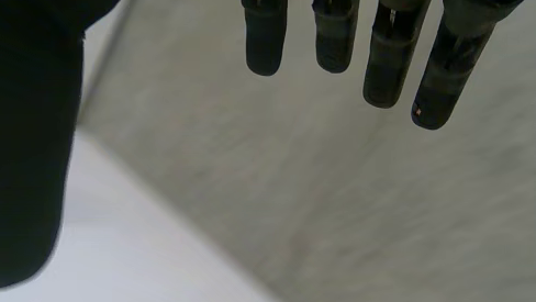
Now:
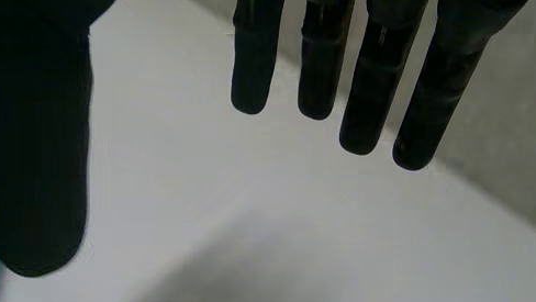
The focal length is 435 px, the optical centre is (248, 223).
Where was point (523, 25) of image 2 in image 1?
[433, 282]
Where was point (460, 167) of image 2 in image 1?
out of view
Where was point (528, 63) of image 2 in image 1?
out of view
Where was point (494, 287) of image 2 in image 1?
out of view
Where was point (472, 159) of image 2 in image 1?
out of view
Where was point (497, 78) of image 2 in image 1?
out of view
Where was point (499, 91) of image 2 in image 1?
out of view
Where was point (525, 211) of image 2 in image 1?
out of view
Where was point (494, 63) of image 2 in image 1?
out of view
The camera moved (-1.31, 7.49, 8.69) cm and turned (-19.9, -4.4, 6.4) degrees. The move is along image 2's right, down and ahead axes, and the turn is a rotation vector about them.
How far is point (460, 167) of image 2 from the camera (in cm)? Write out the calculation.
In image 1: out of view, so can't triangulate
Estimated depth ≈ 61.3 cm
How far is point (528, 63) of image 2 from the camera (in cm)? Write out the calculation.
In image 1: out of view, so can't triangulate
Estimated depth ≈ 52.8 cm
